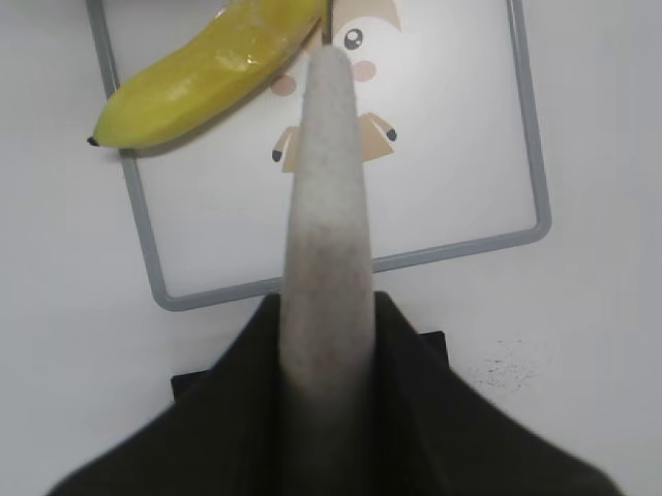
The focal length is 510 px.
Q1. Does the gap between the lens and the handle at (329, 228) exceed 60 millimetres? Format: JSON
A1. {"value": true}

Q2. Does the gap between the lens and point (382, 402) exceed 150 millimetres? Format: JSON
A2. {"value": false}

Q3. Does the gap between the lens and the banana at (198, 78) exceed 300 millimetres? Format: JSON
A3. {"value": false}

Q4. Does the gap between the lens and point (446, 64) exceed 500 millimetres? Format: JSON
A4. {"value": false}

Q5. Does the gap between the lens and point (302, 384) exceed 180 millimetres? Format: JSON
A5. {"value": false}

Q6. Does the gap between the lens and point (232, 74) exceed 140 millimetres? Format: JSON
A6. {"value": true}

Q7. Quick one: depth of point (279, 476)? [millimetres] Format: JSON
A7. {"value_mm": 86}

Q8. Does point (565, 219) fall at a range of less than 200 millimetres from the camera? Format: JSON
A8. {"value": false}

